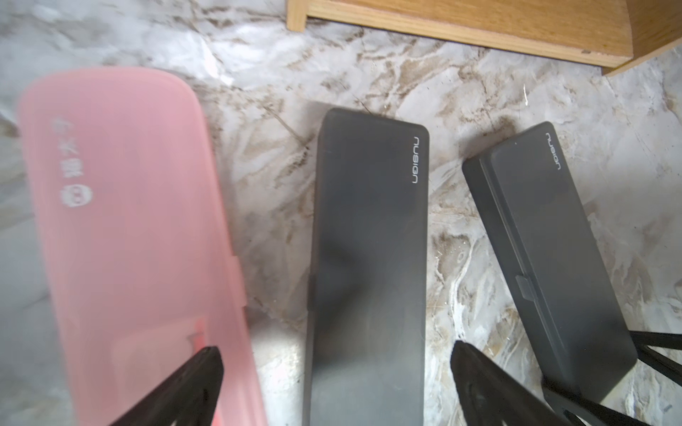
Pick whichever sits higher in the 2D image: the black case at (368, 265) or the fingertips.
the black case at (368, 265)
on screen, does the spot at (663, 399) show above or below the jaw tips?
below
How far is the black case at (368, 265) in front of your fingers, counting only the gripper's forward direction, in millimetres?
approximately 46 mm
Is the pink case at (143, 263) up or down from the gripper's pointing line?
up
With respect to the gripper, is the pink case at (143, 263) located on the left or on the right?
left
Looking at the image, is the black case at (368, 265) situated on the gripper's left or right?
right
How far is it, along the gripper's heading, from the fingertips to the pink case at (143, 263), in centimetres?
approximately 2.9 cm
